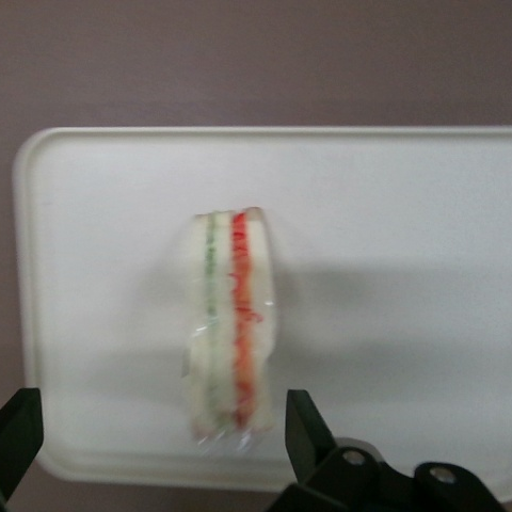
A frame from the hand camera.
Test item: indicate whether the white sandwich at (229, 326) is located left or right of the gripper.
right
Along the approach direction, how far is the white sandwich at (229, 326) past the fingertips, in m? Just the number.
0.089
